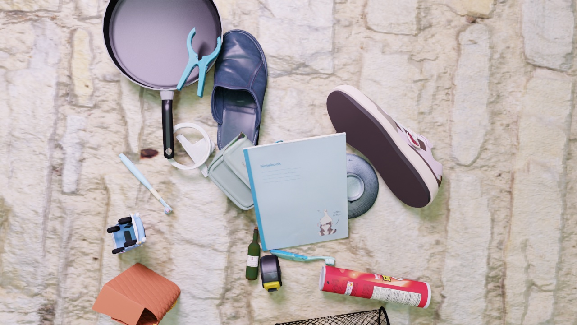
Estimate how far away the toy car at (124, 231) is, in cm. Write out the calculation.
Opposite edges: (107, 231), (141, 220)
Real size parallel to the image plane ≈ 6.8 cm
Size in pixels = √((141 - 107)² + (231 - 220)²) = 36 px
Focal length ≈ 410 px
Depth = focal length · real size / size in pixels = 410 · 6.8 / 36 = 77.4 cm
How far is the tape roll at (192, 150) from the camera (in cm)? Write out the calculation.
Opposite edges: (195, 123), (184, 170)
Real size parallel to the image plane ≈ 9.4 cm
Size in pixels = √((195 - 184)² + (170 - 123)²) = 48 px
Depth = focal length · real size / size in pixels = 410 · 9.4 / 48 = 80.3 cm
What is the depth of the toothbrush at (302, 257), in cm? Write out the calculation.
Opposite edges: (269, 252), (335, 261)
Real size parallel to the image plane ≈ 13.5 cm
Size in pixels = √((335 - 269)² + (261 - 252)²) = 67 px
Depth = focal length · real size / size in pixels = 410 · 13.5 / 67 = 82.6 cm
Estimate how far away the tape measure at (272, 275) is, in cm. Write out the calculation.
Opposite edges: (268, 254), (273, 291)
Real size parallel to the image plane ≈ 7.3 cm
Size in pixels = √((273 - 268)² + (291 - 254)²) = 37 px
Depth = focal length · real size / size in pixels = 410 · 7.3 / 37 = 80.9 cm
